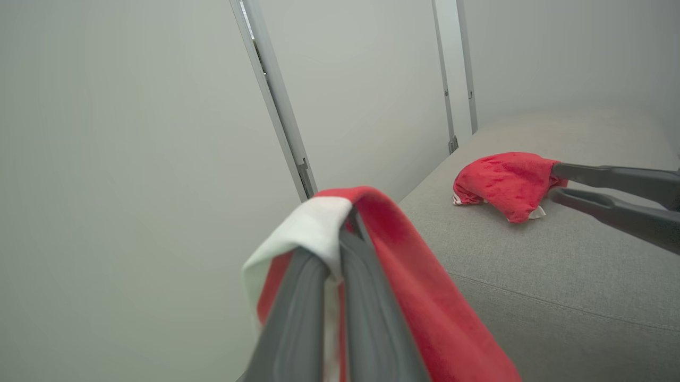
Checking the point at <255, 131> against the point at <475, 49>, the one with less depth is the point at <255, 131>.
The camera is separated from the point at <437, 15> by 129.7 centimetres.
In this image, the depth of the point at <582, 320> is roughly 30.6 centimetres.
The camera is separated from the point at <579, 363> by 30.5 centimetres.
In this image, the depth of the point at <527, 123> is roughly 88.6 centimetres.
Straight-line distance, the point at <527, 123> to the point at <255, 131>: 90.2 centimetres.
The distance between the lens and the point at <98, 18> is 42.1 centimetres.
